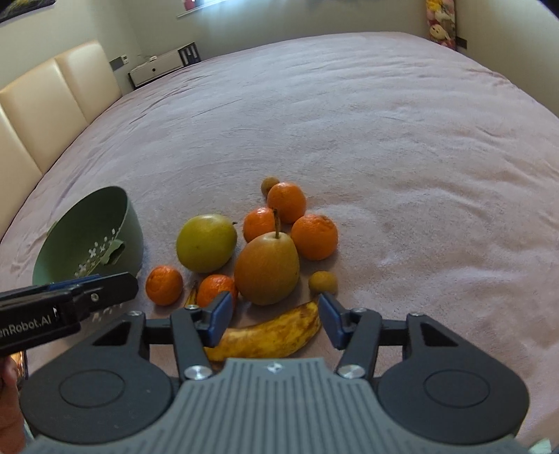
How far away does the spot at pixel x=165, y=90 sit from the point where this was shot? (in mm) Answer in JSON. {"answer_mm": 992}
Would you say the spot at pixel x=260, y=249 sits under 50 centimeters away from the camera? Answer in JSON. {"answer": true}
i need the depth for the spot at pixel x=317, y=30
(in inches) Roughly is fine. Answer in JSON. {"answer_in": 64}
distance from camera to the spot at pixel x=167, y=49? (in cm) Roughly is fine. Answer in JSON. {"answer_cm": 171}
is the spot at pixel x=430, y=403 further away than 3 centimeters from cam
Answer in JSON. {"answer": true}
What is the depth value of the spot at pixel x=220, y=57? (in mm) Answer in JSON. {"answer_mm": 1236}
